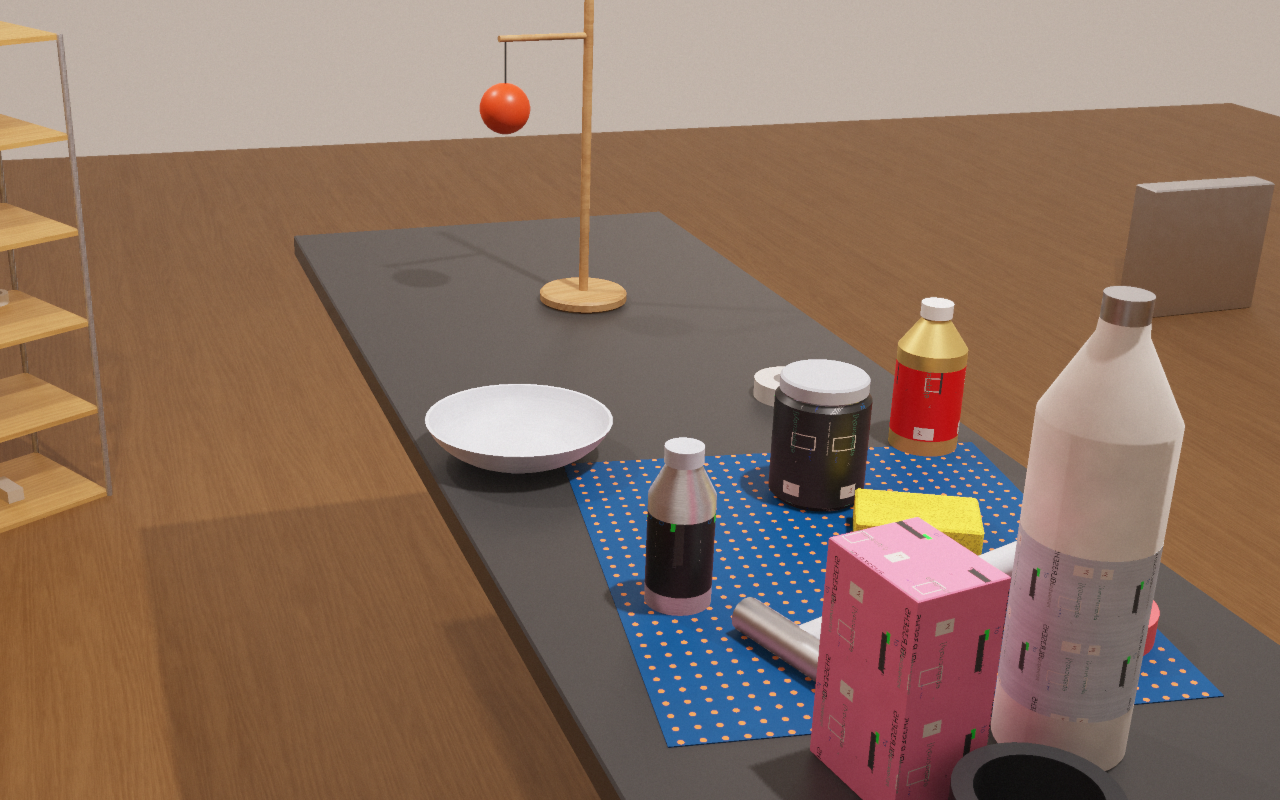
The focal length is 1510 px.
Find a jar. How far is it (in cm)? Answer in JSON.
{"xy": [820, 434], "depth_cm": 128.3}
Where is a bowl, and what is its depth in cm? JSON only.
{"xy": [518, 426], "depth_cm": 145.2}
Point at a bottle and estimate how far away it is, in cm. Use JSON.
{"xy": [680, 532], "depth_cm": 111.6}
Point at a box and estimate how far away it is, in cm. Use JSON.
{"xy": [905, 659], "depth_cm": 87.7}
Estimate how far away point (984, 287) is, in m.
4.18
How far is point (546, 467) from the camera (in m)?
1.34
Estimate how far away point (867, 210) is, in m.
4.91
